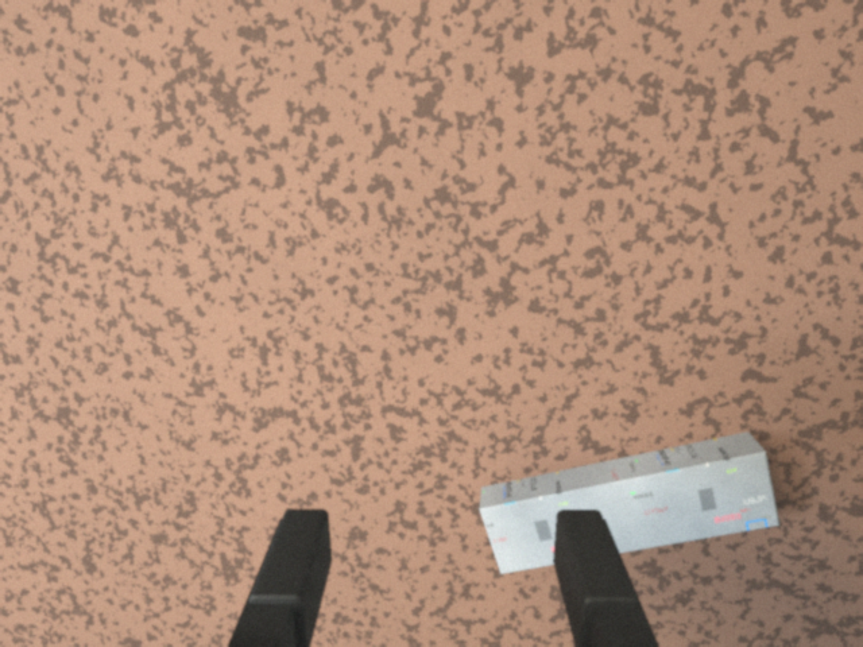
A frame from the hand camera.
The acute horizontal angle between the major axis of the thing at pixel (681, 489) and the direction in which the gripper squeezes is 17°.
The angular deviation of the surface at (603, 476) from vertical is 0°.
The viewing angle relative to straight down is 18°.
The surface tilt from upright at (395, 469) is 90°.
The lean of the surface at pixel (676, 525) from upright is 90°.
